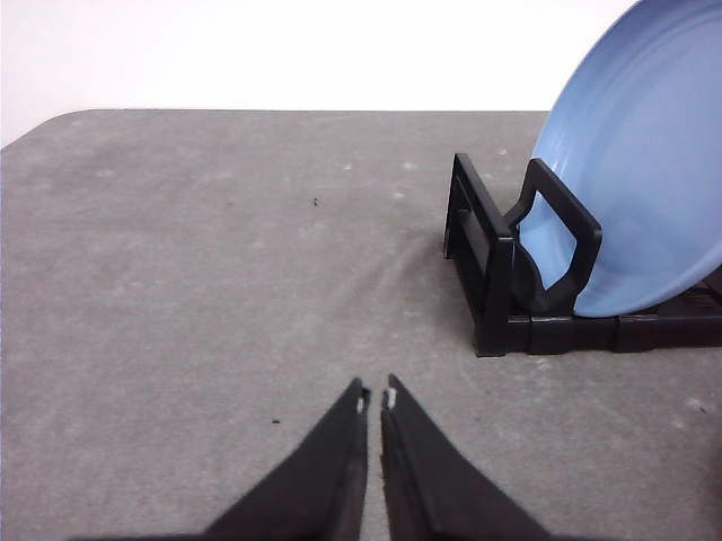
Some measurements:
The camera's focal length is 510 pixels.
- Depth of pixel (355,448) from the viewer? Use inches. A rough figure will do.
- 4 inches.
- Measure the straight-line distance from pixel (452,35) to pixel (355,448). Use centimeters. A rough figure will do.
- 67 centimeters.
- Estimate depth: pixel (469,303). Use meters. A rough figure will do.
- 0.33 meters.
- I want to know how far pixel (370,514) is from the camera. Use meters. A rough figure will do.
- 0.22 meters.
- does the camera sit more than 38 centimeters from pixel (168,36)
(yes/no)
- Yes.
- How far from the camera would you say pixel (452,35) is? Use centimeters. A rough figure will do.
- 66 centimeters.
